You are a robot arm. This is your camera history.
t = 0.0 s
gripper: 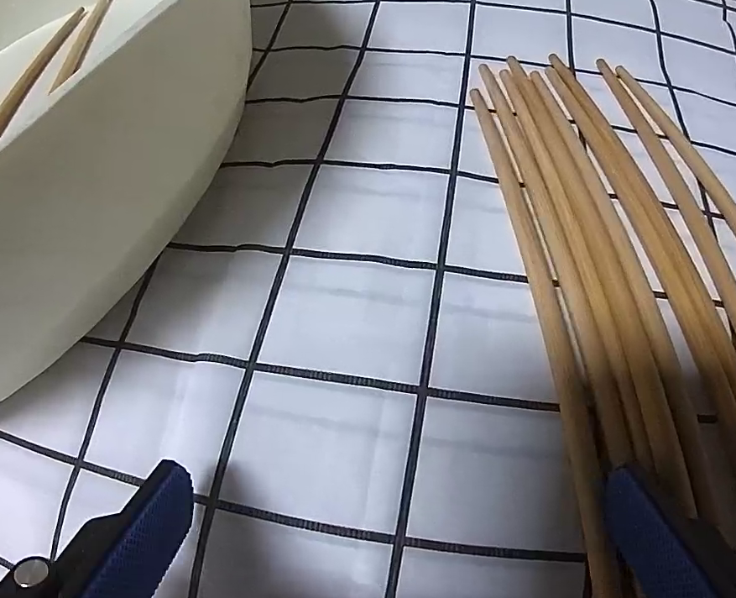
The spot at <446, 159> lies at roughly 17.4 centimeters from the camera.
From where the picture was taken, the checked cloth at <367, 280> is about 15.1 centimeters away.
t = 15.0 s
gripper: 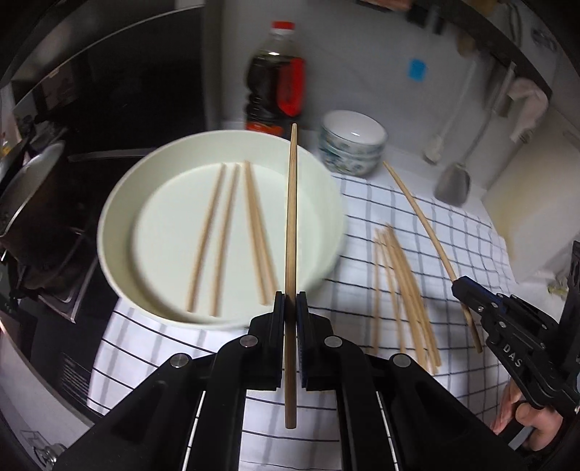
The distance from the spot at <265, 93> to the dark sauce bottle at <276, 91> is 1.7 centimeters.
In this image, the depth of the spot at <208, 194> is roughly 30.1 centimeters.
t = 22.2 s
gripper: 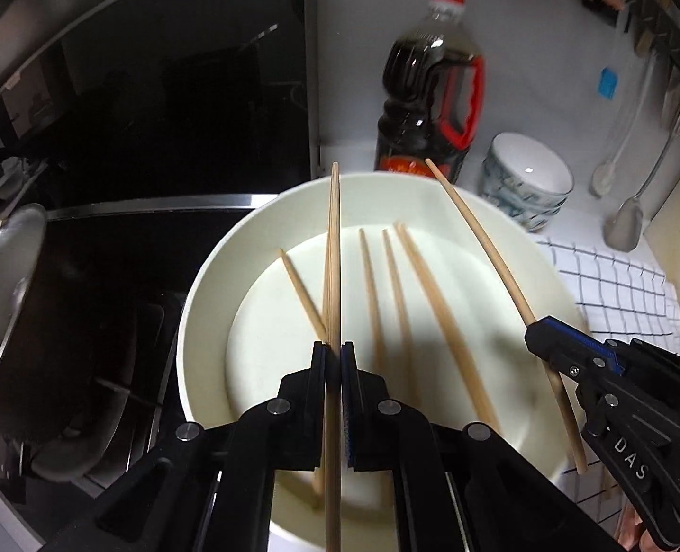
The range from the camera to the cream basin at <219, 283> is 19.9 centimeters.
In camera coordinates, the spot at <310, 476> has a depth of 15.7 centimeters.
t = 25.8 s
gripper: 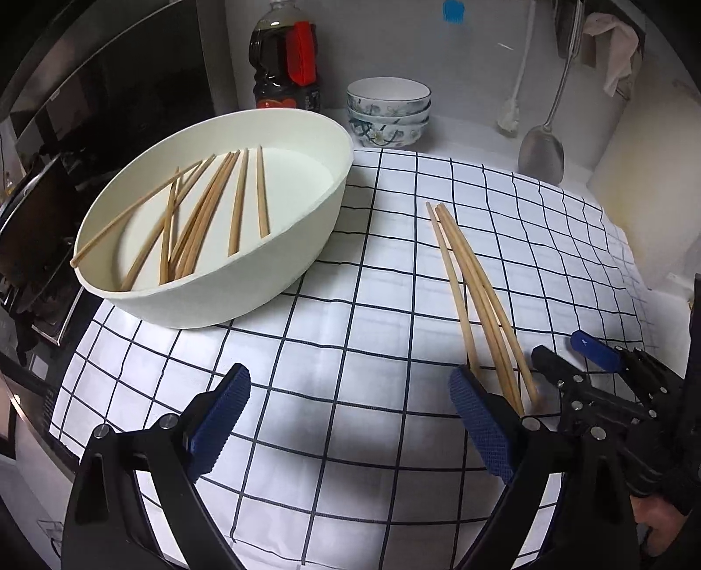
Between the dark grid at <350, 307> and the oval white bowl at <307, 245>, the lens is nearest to the oval white bowl.
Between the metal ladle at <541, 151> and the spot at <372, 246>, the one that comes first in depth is the spot at <372, 246>.
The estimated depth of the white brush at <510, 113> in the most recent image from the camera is 31.6 centimeters.
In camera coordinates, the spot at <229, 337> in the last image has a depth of 19.2 centimeters.
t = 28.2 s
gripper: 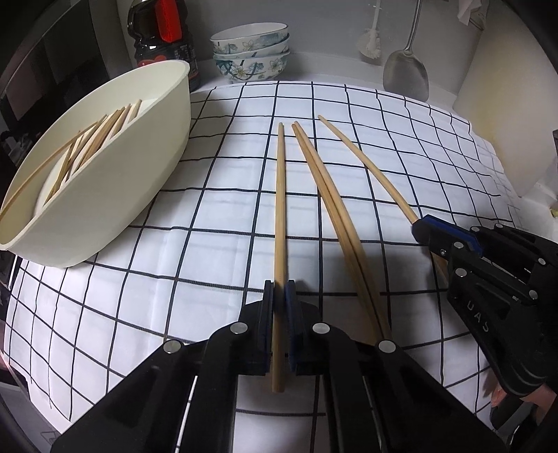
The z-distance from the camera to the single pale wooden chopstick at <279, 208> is 15.8 centimeters.
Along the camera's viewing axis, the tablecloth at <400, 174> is 18.2 centimeters out.
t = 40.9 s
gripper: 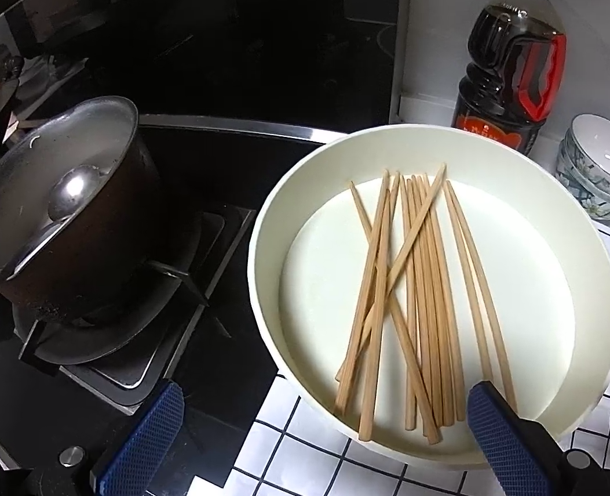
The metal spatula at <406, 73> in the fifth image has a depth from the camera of 22.2 centimeters.
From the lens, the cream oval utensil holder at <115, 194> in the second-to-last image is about 11.0 centimeters away.
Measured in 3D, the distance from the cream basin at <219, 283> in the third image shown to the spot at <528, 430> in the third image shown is 26.7 centimeters.
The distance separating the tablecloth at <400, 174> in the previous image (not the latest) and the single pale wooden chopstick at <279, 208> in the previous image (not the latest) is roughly 12.9 centimeters.
